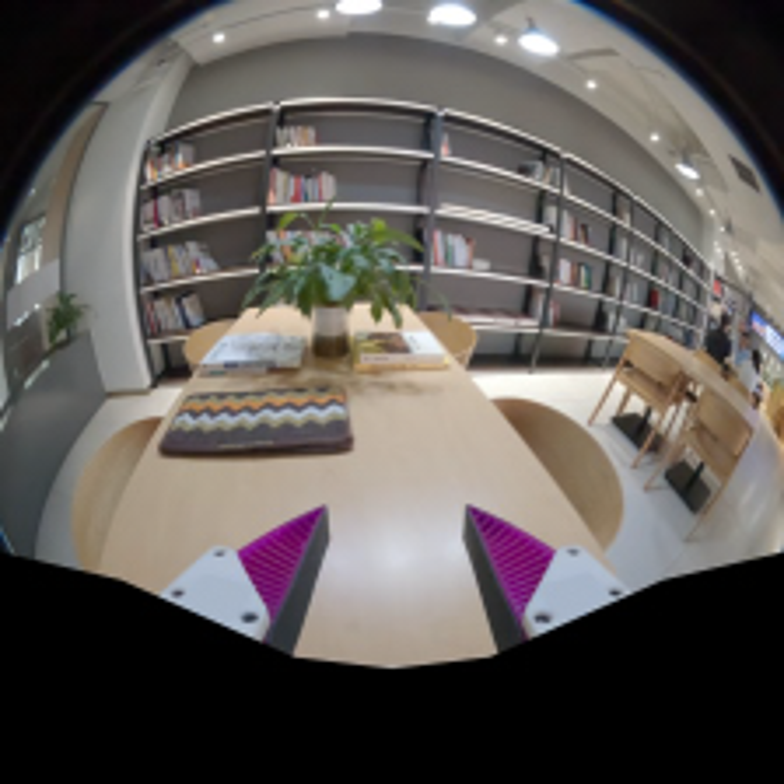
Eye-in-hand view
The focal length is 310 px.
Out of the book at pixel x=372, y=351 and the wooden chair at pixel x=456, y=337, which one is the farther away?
The wooden chair.
